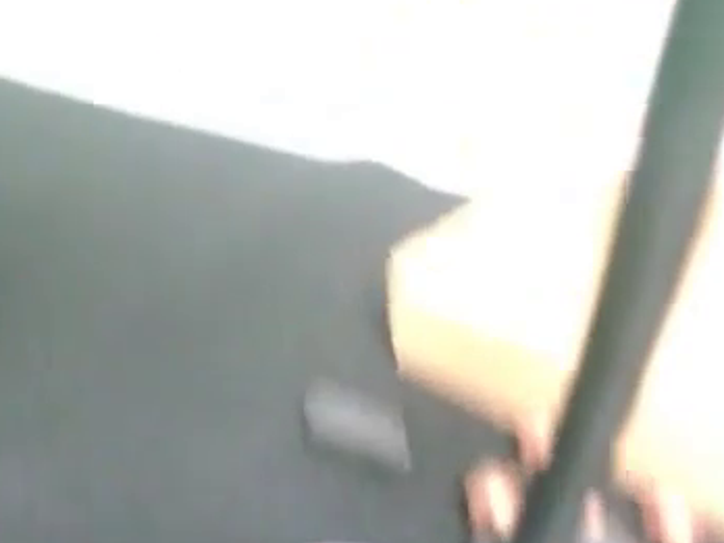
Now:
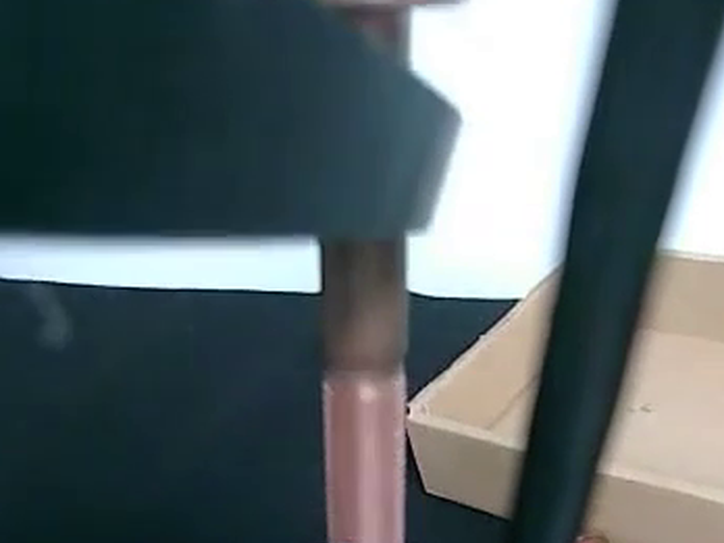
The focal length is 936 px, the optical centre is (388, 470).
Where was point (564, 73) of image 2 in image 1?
out of view
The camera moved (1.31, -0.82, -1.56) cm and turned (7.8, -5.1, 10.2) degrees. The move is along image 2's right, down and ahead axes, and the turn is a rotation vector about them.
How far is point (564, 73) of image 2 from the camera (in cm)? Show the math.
Match in image 1: out of view, so can't triangulate
Depth ≈ 41.3 cm
